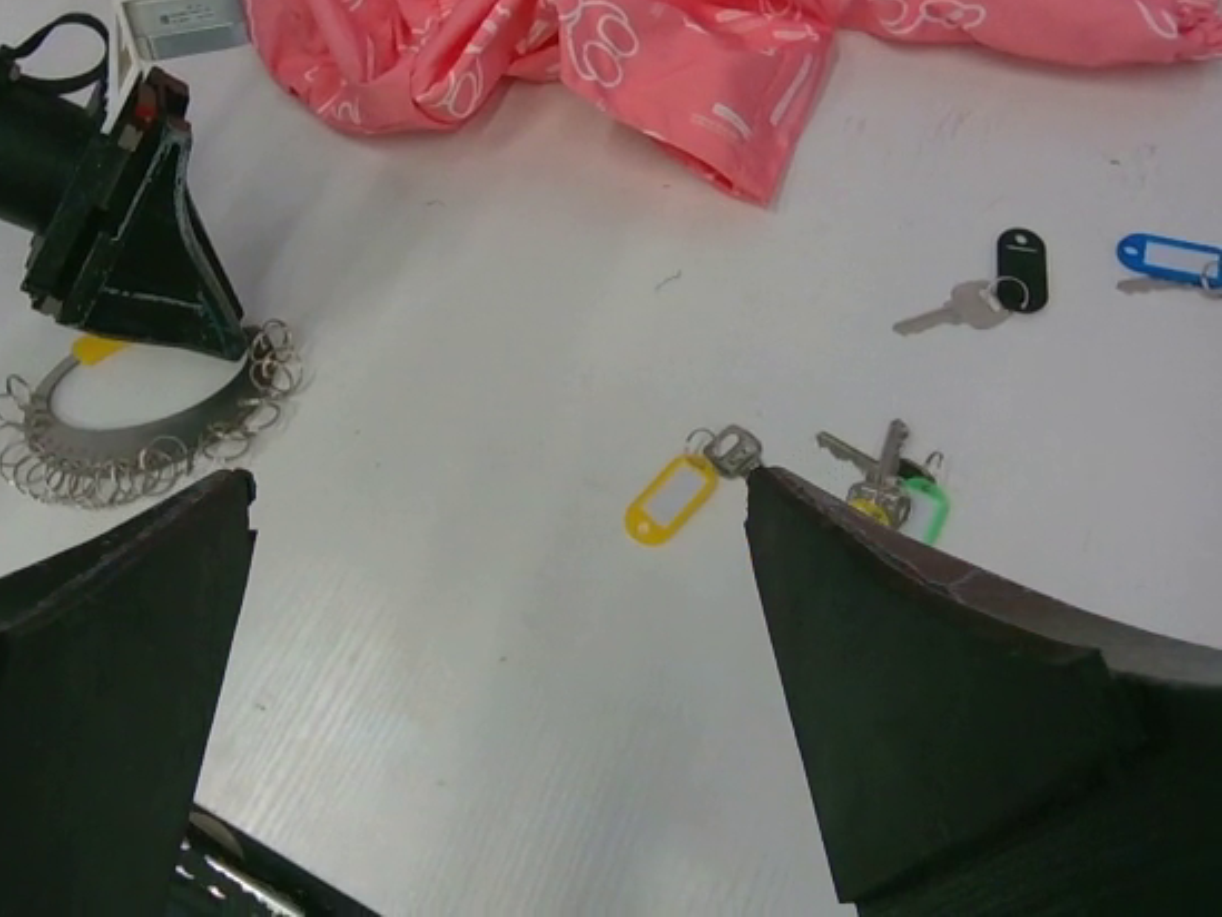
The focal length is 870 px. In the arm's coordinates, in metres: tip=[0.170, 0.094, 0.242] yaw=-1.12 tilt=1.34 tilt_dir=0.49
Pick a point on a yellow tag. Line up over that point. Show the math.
Yellow tag: pixel (671, 499)
Spot straight below the gripper: (576, 671)
Offset right in the picture ≈ 0.044 m
Offset up in the picture ≈ 0.073 m
Picture right, in the arm's axes = (cos(yaw), sin(yaw)) = (cos(-1.12), sin(-1.12)) = (0.436, -0.900)
Picture up, in the arm's axes = (-sin(yaw), cos(yaw)) = (0.900, 0.436)
Move = offset right × picture right + offset up × picture up = 0.044 × (0.436, -0.900) + 0.073 × (0.900, 0.436) = (0.085, -0.008) m
New position = tip + move = (0.170, 0.094) + (0.085, -0.008) = (0.255, 0.086) m
Length of the move = √(0.085² + (-0.008)²) = 0.085 m
Lined up before moving (within 0.02 m)? 0.085 ≥ 0.02, so no
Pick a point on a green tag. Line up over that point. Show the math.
Green tag: pixel (940, 506)
Spot straight below the gripper: (576, 671)
Offset right in the picture ≈ 0.158 m
Offset up in the picture ≈ 0.065 m
Picture right, in the arm's axes = (cos(yaw), sin(yaw)) = (cos(-1.12), sin(-1.12)) = (0.436, -0.900)
Picture up, in the arm's axes = (-sin(yaw), cos(yaw)) = (0.900, 0.436)
Move = offset right × picture right + offset up × picture up = 0.158 × (0.436, -0.900) + 0.065 × (0.900, 0.436) = (0.127, -0.114) m
New position = tip + move = (0.170, 0.094) + (0.127, -0.114) = (0.297, -0.020) m
Length of the move = √(0.127² + (-0.114)²) = 0.171 m
Lined up before moving (within 0.02 m)? 0.171 ≥ 0.02, so no
